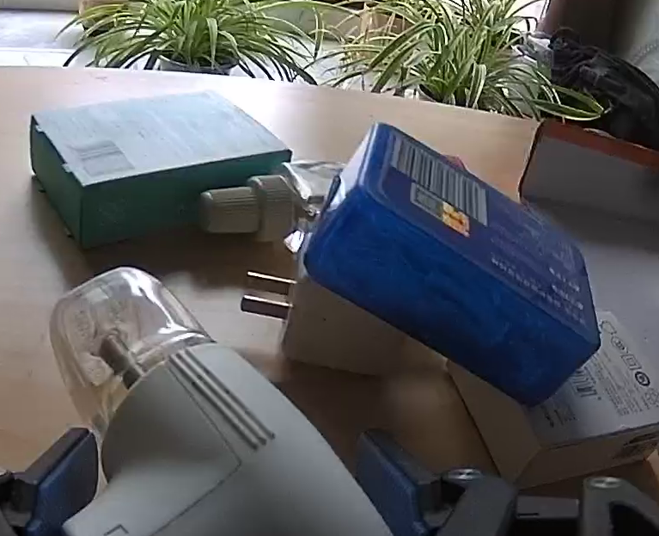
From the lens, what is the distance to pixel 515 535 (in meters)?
0.09

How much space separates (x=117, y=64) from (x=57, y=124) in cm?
86.1

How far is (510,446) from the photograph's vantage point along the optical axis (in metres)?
0.20

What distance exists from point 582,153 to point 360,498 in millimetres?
309

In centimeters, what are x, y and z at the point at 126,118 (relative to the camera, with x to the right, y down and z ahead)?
(-8.9, -6.8, 27.1)

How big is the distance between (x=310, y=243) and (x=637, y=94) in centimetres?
136.8

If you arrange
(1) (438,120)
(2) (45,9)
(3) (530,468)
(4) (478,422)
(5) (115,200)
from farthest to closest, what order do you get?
(2) (45,9) → (1) (438,120) → (5) (115,200) → (4) (478,422) → (3) (530,468)

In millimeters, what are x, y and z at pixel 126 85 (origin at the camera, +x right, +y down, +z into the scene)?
(-122, -114, 371)

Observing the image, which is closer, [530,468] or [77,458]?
[77,458]

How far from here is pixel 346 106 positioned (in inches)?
16.25

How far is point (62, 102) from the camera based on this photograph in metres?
0.34

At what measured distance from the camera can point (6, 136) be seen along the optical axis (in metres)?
0.30

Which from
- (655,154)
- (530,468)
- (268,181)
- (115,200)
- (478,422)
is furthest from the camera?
(655,154)

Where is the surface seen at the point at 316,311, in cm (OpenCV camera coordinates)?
(-0.4, 1.4, 20.3)

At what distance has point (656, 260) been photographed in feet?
1.14

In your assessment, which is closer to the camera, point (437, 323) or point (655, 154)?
point (437, 323)

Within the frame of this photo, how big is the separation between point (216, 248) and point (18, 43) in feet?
4.57

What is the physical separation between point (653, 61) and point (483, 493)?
5.806ft

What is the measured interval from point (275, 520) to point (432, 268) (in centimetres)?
9.0

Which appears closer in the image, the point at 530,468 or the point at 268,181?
the point at 530,468

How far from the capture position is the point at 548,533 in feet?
0.30

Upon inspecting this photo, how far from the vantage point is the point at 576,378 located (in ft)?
0.69

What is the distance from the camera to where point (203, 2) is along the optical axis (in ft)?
3.51
